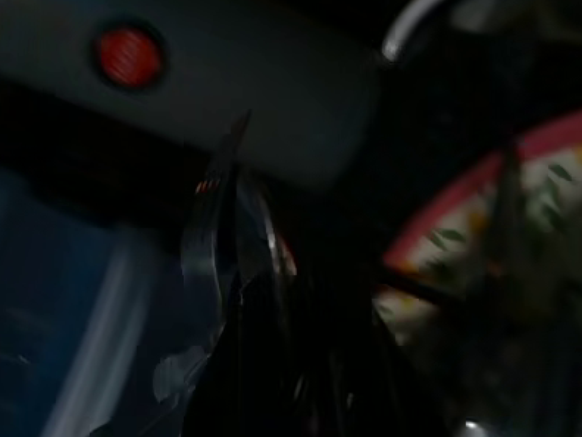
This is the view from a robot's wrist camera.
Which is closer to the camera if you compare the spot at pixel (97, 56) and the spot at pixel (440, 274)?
The spot at pixel (440, 274)

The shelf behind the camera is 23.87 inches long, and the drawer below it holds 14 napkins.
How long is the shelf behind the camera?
23.87 inches

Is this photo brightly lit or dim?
Dim

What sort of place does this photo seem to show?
Probably a kitchen area

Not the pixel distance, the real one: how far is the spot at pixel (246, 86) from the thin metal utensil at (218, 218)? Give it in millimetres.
Approximately 254 mm

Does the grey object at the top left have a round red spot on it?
Yes, it does

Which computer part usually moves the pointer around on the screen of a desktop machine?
The mouse

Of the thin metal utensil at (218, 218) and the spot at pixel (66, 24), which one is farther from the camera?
The spot at pixel (66, 24)

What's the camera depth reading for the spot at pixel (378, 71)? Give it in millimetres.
Approximately 409 mm

